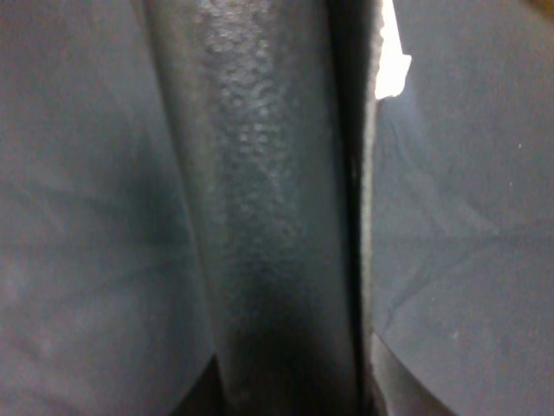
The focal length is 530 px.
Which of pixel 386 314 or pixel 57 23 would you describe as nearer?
pixel 57 23

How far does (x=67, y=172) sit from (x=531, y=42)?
0.281m

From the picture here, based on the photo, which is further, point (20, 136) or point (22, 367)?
point (22, 367)

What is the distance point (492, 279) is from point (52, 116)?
28.3cm

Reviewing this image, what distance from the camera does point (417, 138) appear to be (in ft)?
1.043

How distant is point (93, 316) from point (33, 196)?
0.079 m

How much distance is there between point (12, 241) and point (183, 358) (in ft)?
0.402

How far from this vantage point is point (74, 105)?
0.297 meters

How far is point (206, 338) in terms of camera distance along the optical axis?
33.0 centimetres

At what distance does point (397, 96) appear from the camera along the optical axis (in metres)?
0.312

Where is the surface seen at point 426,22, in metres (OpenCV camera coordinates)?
(0.085, -0.107, 0.306)

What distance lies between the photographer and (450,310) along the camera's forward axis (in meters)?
0.342

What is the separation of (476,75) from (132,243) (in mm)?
227

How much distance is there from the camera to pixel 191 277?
1.055 feet

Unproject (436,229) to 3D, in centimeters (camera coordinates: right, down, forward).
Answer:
(9.8, 1.3, 33.0)

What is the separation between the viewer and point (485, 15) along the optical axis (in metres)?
0.309

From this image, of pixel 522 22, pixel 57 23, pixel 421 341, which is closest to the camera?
pixel 57 23

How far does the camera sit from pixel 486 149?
324mm

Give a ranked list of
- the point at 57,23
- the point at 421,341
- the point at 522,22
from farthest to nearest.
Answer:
the point at 421,341 > the point at 522,22 > the point at 57,23

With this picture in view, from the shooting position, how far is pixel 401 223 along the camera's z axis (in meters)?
0.327

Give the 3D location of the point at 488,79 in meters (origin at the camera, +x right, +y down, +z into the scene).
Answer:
(0.124, -0.077, 0.316)

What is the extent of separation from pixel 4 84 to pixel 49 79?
2.5 centimetres
